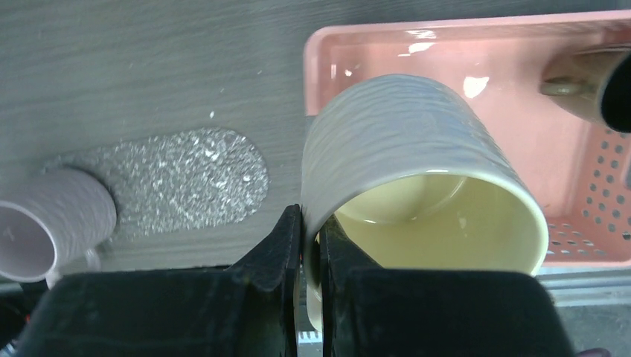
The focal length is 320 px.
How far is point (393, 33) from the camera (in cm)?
24.8
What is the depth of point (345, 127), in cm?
13.1
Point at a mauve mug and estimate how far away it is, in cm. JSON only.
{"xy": [58, 211], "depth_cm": 32.1}
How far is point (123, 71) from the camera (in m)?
0.34
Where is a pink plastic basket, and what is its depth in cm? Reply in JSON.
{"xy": [485, 55], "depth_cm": 30.7}
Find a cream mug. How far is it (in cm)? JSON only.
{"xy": [408, 172], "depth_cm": 9.9}
